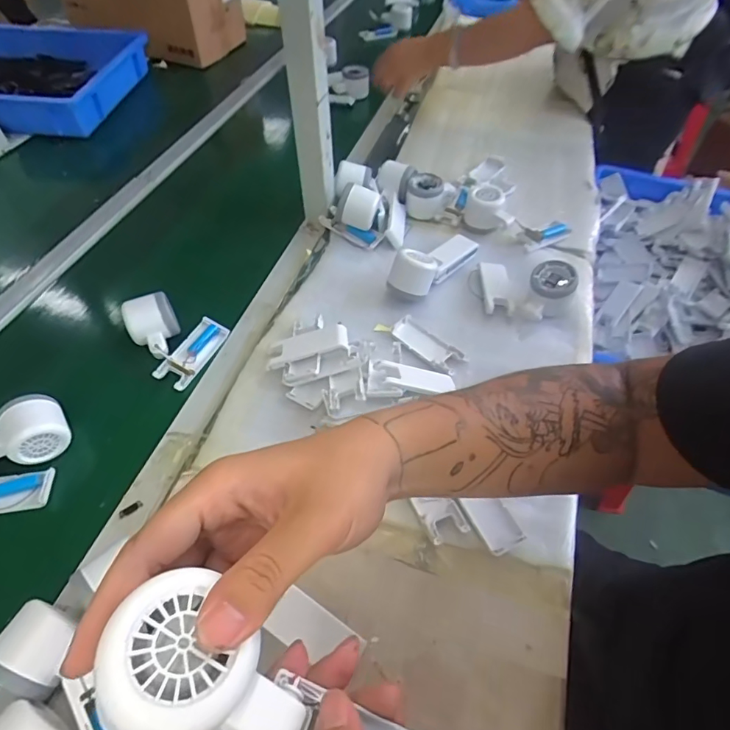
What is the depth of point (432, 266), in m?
0.635
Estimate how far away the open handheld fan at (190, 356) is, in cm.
58.5
